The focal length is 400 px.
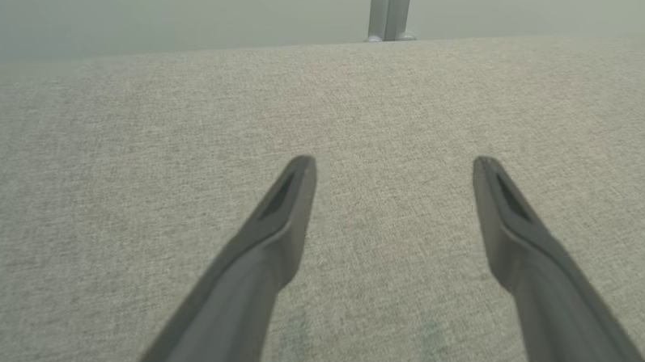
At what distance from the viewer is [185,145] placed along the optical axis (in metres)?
0.215

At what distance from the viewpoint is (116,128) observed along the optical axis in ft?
0.744

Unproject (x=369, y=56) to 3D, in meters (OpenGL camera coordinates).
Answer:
(0.040, 0.104, -0.319)

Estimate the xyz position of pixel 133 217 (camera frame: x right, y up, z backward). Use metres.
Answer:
(-0.078, -0.015, -0.179)

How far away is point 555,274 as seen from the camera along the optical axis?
0.066 metres

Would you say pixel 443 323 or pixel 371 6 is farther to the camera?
pixel 371 6

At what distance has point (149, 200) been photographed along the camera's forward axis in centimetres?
18.6

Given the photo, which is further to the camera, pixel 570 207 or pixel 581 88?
pixel 581 88

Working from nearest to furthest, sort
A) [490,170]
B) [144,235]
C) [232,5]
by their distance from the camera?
[490,170], [144,235], [232,5]

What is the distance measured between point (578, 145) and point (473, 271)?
12.4 centimetres

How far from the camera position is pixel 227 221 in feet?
0.578

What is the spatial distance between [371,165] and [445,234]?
54mm

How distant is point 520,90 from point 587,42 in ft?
0.610

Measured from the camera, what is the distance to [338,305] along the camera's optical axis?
0.149 meters

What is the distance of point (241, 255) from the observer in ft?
0.253

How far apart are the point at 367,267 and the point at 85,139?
16.1cm

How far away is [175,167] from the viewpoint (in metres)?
0.202

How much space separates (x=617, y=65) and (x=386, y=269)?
317mm

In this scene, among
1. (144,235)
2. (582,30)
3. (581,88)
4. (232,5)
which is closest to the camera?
(144,235)

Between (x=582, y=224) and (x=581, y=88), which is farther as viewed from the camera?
(x=581, y=88)

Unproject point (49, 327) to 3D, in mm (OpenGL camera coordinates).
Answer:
(-89, -48, -145)

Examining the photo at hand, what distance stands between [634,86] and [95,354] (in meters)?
0.377

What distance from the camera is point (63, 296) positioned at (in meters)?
0.154
